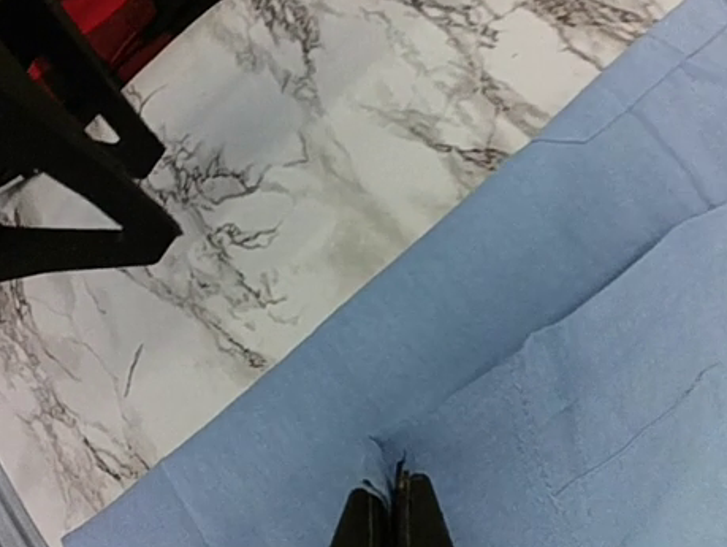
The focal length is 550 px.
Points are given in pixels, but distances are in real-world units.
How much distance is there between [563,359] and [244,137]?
7.04 inches

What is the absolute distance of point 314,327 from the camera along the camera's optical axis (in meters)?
0.23

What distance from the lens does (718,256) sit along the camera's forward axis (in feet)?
0.64

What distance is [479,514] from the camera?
0.20m

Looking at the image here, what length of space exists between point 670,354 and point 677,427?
0.097ft

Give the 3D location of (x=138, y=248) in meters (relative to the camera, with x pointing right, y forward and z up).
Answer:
(-0.063, 0.144, 0.006)

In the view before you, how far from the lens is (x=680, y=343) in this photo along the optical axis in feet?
0.63

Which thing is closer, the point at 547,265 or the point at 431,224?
the point at 547,265

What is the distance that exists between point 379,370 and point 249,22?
195 mm

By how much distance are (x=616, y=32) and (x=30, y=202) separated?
0.34 m

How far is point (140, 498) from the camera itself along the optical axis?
0.23 meters

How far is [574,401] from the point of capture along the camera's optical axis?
199 millimetres

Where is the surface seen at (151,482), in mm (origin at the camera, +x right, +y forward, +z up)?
(-99, 231, -99)

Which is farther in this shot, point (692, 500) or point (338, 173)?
point (338, 173)

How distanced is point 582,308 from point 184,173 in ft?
0.65

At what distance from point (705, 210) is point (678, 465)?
104 millimetres

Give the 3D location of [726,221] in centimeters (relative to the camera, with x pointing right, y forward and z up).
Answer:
(15.2, 19.4, 1.9)

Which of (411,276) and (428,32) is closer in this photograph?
(411,276)

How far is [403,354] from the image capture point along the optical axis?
0.22 meters

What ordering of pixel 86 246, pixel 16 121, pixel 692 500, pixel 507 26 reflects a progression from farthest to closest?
pixel 507 26, pixel 692 500, pixel 86 246, pixel 16 121

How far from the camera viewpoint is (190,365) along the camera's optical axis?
245 mm

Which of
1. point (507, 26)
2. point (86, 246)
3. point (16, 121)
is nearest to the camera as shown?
point (16, 121)

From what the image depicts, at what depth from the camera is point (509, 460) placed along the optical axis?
8.00 inches
